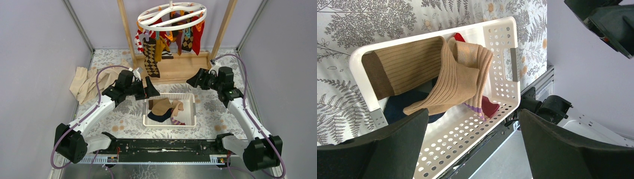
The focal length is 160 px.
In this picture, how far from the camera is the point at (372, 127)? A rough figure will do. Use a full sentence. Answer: From where the picture was taken, the point at (372, 127) is about 249 mm away.
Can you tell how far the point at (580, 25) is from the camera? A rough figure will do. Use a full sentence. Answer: The depth at the point at (580, 25) is 622 mm.
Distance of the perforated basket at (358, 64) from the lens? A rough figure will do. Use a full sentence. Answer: The perforated basket at (358, 64) appears at a camera distance of 153 mm.
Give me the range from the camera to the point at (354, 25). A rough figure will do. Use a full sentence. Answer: The distance between the camera and the point at (354, 25) comes out to 212 mm.
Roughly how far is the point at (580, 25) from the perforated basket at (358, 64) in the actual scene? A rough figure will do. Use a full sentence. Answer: The 3D distance between the point at (580, 25) and the perforated basket at (358, 64) comes to 739 mm.
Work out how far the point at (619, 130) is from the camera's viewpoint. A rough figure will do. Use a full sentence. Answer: Seen from the camera, the point at (619, 130) lies at a depth of 697 mm.
